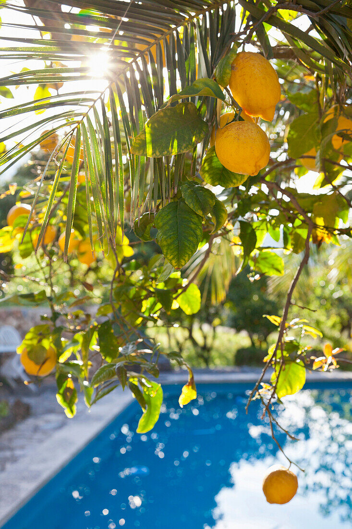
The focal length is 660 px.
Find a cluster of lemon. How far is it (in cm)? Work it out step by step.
Location: (253, 105)
Edge pixels: (240, 182), (258, 53)
Apparent span = √((258 - 240)² + (182 - 53)²) = 130 px
Actual span ≈ 15.8 cm
Depth = focal length × actual span / apparent span = 660 × 15.8 / 130 = 80.2 cm
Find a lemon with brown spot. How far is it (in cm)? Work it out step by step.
Location: (255, 84)
Edge pixels: (242, 51), (268, 120)
Apparent span = √((268 - 242)² + (120 - 51)²) = 74 px
Actual span ≈ 9.1 cm
Depth = focal length × actual span / apparent span = 660 × 9.1 / 74 = 81.2 cm
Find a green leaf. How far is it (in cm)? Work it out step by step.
Location: (171, 132)
Edge pixels: (131, 151), (200, 118)
Apparent span = √((200 - 131)² + (151 - 118)²) = 76 px
Actual span ≈ 9.1 cm
Depth = focal length × actual span / apparent span = 660 × 9.1 / 76 = 79.0 cm
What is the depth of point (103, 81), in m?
0.979
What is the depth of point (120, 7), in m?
0.945
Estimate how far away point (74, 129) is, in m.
0.964
